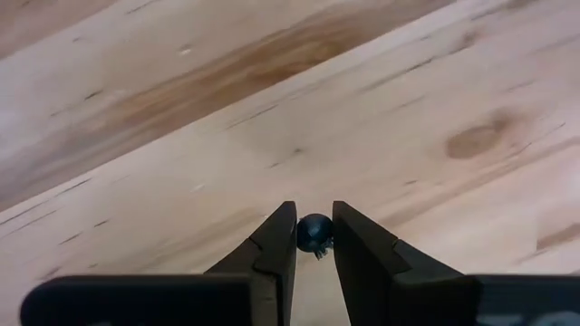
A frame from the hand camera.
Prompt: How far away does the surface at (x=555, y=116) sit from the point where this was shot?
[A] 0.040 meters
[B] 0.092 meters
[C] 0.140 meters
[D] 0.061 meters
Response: C

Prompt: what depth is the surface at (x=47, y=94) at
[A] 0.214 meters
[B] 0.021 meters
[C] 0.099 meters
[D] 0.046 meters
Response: C

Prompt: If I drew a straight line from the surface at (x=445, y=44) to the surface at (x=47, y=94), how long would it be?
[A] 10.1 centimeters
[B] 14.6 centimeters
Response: B

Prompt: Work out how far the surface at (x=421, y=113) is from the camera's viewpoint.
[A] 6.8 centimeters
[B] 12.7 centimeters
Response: B

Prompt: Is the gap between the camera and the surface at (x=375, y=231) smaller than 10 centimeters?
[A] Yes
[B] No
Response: A

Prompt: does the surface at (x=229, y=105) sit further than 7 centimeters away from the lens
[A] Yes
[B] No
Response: A

